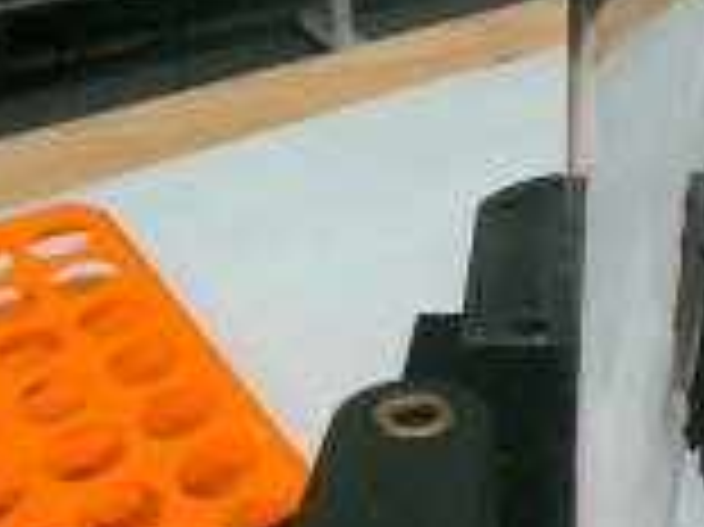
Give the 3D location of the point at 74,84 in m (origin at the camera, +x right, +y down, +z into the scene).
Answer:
(-0.491, -0.329, 1.909)

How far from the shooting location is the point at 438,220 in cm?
40.2

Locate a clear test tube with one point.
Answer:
(647, 206)

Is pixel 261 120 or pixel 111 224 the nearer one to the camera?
pixel 111 224

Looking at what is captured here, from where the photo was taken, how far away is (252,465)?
24.1 cm

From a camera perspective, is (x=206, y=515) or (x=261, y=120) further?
(x=261, y=120)

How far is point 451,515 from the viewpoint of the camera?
0.063m

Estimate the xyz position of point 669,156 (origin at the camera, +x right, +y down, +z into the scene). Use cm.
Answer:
(2.3, -0.8, 7.0)

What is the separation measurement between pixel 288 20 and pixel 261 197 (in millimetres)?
1778

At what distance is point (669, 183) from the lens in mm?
71

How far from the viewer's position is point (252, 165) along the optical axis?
444mm

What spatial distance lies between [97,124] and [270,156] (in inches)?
4.62

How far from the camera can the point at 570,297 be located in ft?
0.265

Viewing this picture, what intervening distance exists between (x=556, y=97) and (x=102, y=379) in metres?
0.294

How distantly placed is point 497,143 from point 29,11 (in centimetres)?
193.6

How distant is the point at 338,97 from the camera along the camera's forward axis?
0.534 meters

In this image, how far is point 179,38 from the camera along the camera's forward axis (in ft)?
6.739

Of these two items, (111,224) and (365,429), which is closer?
(365,429)
